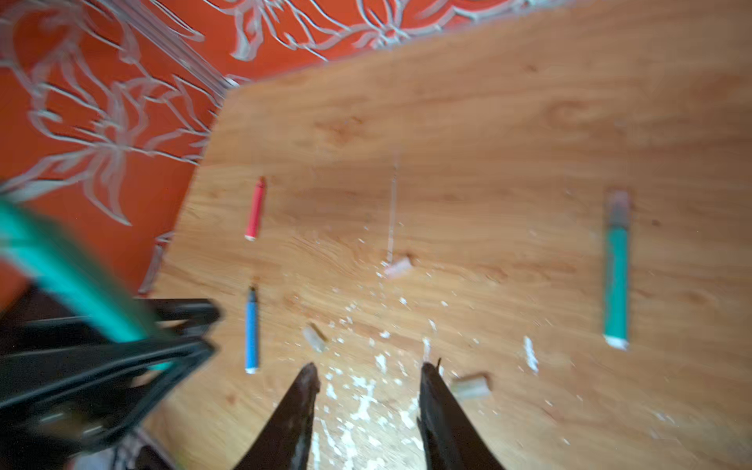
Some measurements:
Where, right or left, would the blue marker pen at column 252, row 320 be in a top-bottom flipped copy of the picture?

left

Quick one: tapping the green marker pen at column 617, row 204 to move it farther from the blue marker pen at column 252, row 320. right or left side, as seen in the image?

left

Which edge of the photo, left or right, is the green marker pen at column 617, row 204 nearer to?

right

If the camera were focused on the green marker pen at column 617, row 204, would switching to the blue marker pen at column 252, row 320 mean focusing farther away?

yes

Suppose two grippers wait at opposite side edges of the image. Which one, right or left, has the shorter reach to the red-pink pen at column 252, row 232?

left

